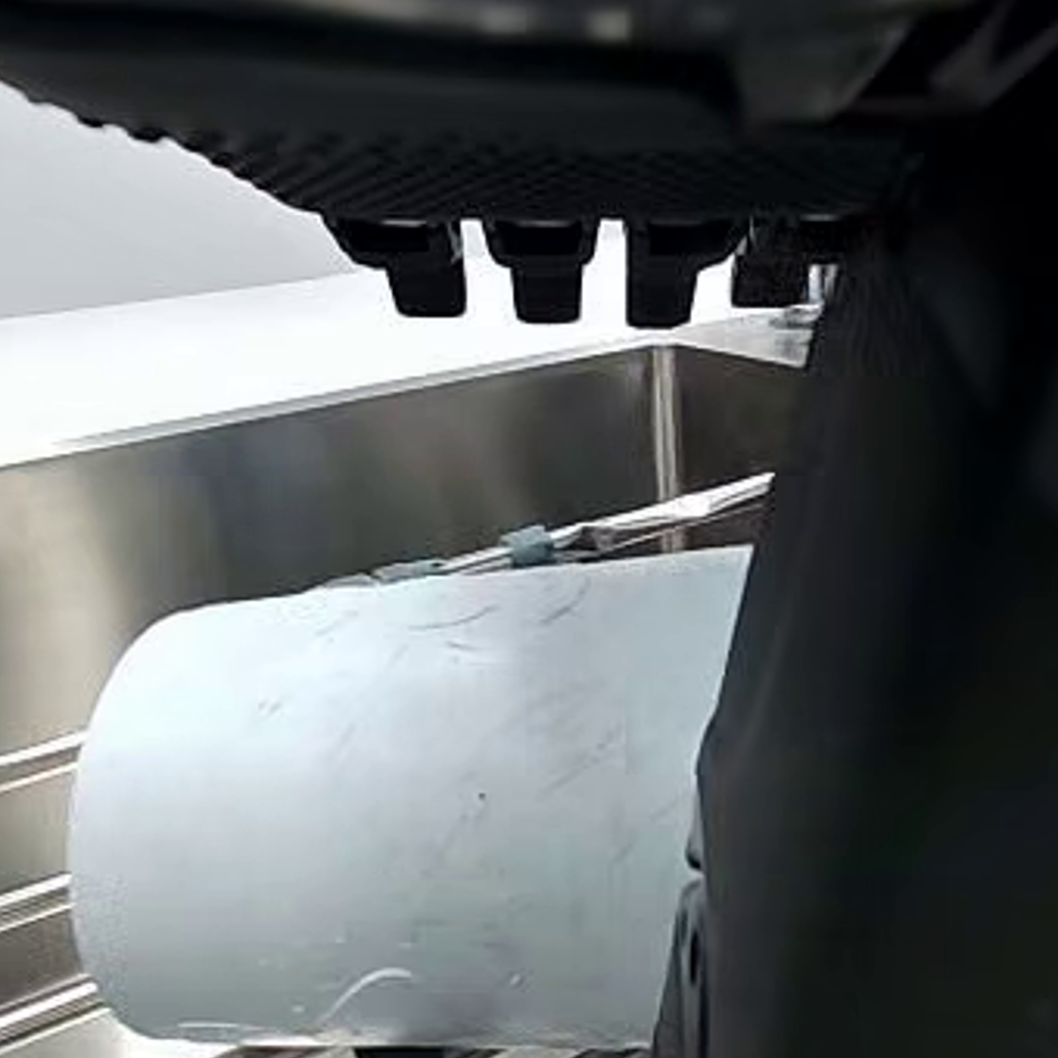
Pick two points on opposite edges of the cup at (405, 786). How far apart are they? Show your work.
Physical size ~ 6.4 cm
Edges: (402, 1047), (408, 584)
Size in pixels = sqrt((408 - 402)**2 + (1047 - 584)**2) = 463 px
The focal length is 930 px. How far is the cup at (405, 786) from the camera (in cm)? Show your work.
Depth = focal length * physical size / size in pixels = 930 * 6.4 / 463 = 12.9 cm
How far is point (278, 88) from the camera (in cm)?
5.4
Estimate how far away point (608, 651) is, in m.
0.128
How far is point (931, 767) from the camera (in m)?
0.057
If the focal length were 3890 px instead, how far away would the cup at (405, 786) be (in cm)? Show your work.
Depth = focal length * physical size / size in pixels = 3890 * 6.4 / 463 = 53.8 cm
